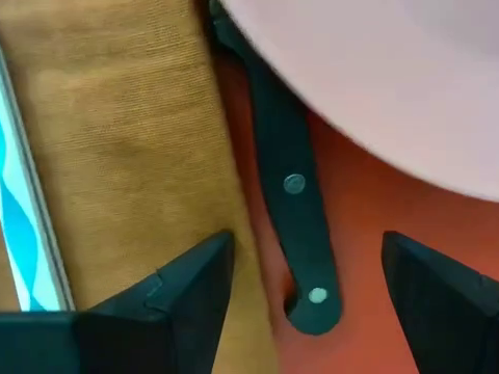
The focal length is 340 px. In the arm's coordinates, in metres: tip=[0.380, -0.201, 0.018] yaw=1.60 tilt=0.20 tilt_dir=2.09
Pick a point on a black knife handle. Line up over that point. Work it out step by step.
Black knife handle: at (295, 223)
Spot straight below the gripper: (310, 244)
Offset right in the picture ≈ -0.006 m
Offset up in the picture ≈ 0.008 m
Picture right, in the arm's axes = (cos(yaw), sin(yaw)) = (cos(1.60), sin(1.60)) = (-0.029, 1.000)
Picture up, in the arm's axes = (-sin(yaw), cos(yaw)) = (-1.000, -0.029)
Move = offset right × picture right + offset up × picture up = -0.006 × (-0.029, 1.000) + 0.008 × (-1.000, -0.029) = (-0.008, -0.006) m
New position = tip + move = (0.380, -0.201) + (-0.008, -0.006) = (0.372, -0.207) m
Distance to move = √((-0.008)² + (-0.006)²) = 0.010 m
Lined up before the move (within 0.02 m)? 0.010 < 0.02, so yes
